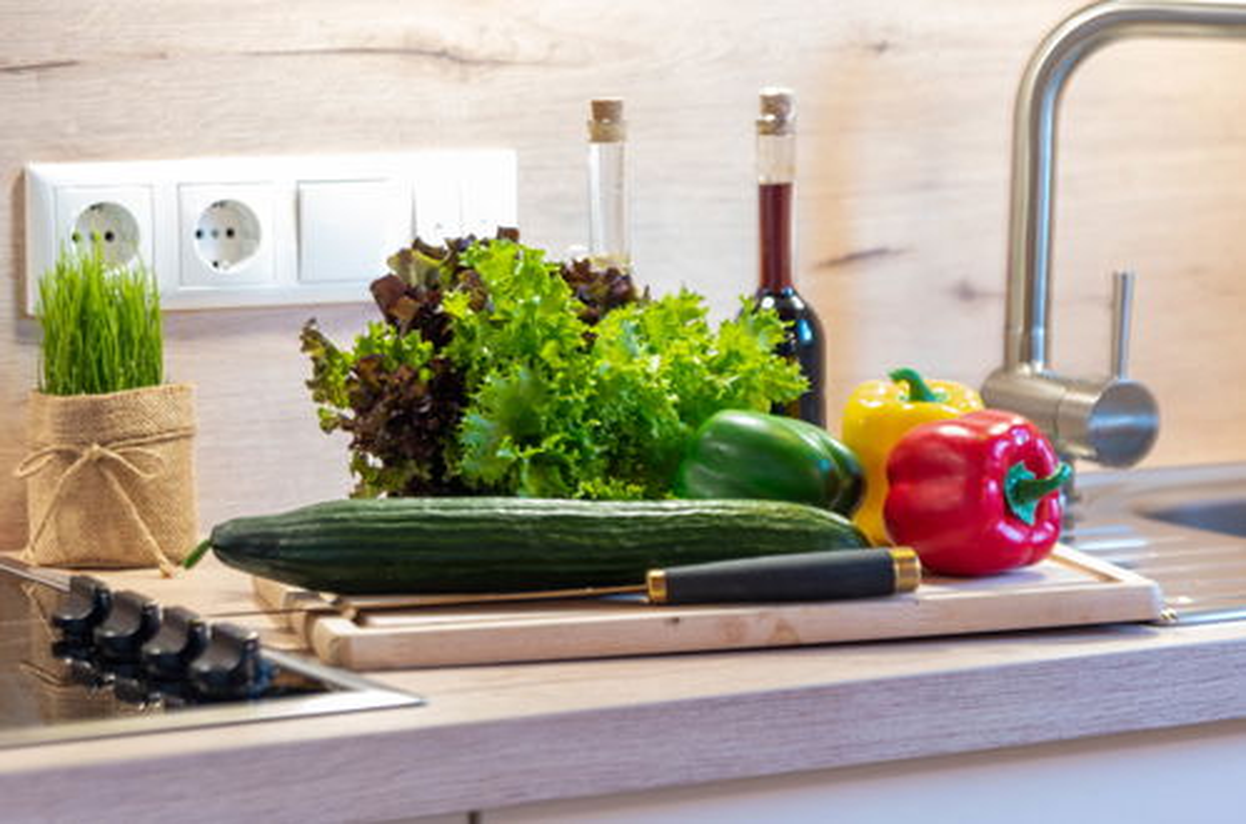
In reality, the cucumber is 4cm wide.
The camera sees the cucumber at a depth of 161cm.
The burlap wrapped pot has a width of 10cm.
